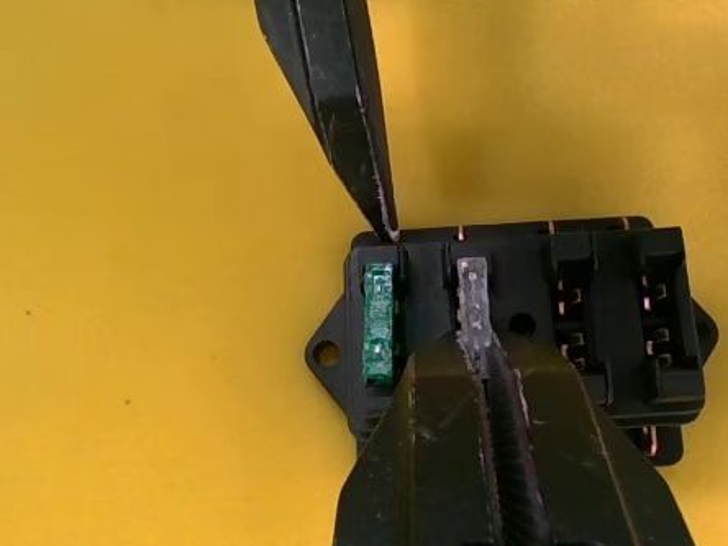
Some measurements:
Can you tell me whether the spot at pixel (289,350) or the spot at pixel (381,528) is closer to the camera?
The spot at pixel (381,528) is nearer the lens.
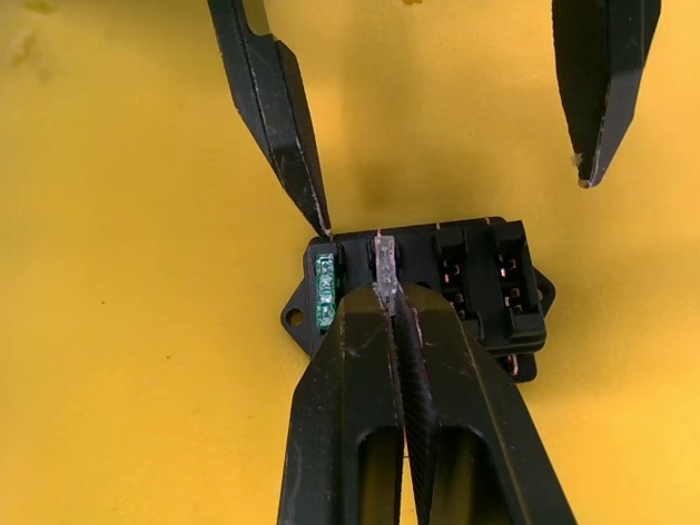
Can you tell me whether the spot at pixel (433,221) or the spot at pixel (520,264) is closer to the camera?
The spot at pixel (520,264) is nearer the lens.
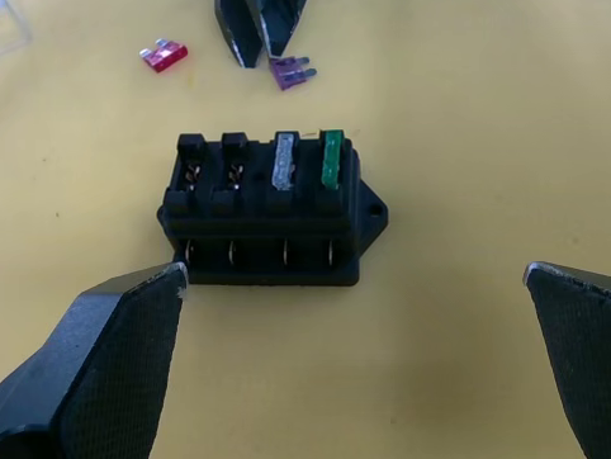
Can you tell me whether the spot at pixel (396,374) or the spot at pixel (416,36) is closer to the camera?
The spot at pixel (396,374) is nearer the lens.
